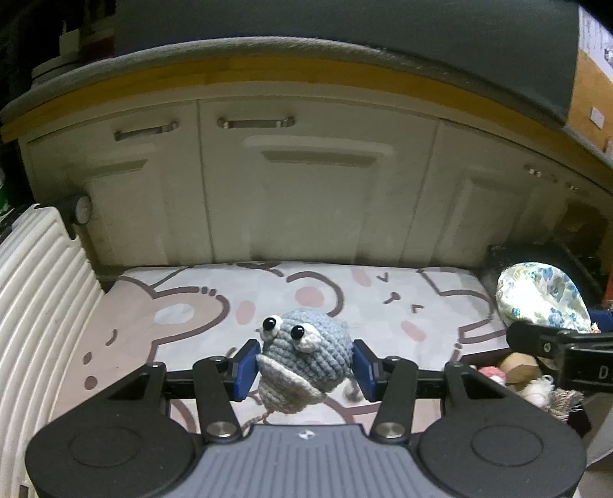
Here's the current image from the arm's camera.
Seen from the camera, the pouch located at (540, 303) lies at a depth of 139 mm.
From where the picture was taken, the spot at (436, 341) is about 410 mm away.
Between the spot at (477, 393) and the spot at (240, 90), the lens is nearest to the spot at (477, 393).
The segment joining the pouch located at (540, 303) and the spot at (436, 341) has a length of 286 mm.
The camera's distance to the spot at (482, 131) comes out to 361 mm.
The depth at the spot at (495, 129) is 345 mm.
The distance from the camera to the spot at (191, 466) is 47 mm.
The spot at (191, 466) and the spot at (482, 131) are 525 mm apart.
